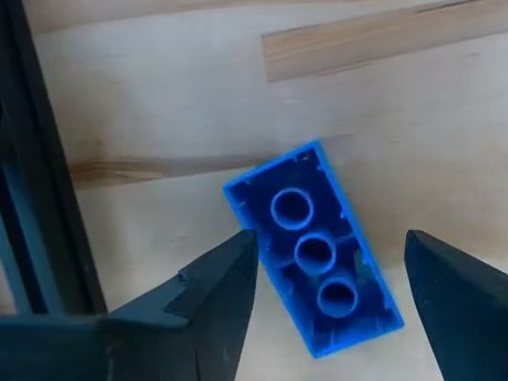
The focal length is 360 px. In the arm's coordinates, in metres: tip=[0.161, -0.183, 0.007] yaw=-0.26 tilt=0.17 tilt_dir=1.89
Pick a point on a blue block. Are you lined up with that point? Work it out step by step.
Blue block: pixel (312, 248)
Going straight down, the gripper lands at: (337, 243)
Gap right in the picture: about -0.009 m
Gap up in the picture: about -0.002 m
Picture right, in the arm's axes = (cos(yaw), sin(yaw)) = (cos(-0.26), sin(-0.26)) = (0.966, -0.257)
Picture up, in the arm's axes = (-sin(yaw), cos(yaw)) = (0.257, 0.966)
Move = gap right * picture right + gap up * picture up = -0.009 * (0.966, -0.257) + (-0.002) * (0.257, 0.966) = (-0.009, 0.000) m
Goal = tip + move = (0.161, -0.183) + (-0.009, 0.000) = (0.152, -0.183) m
Distance to move = sqrt((-0.009)^2 + 0.000^2) = 0.009 m
Lined up (within 0.02 m)? 0.009 < 0.02, so yes
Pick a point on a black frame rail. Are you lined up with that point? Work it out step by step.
Black frame rail: pixel (30, 148)
Going straight down, the gripper lands at: (337, 243)
Gap right in the picture: about -0.107 m
Gap up in the picture: about 0.028 m
Picture right, in the arm's axes = (cos(yaw), sin(yaw)) = (cos(-0.26), sin(-0.26)) = (0.966, -0.257)
Picture up, in the arm's axes = (-sin(yaw), cos(yaw)) = (0.257, 0.966)
Move = gap right * picture right + gap up * picture up = -0.107 * (0.966, -0.257) + 0.028 * (0.257, 0.966) = (-0.096, 0.055) m
Goal = tip + move = (0.161, -0.183) + (-0.096, 0.055) = (0.065, -0.128) m
Distance to move = sqrt((-0.096)^2 + 0.055^2) = 0.111 m
Lined up (within 0.02 m)? 0.111 >= 0.02, so no
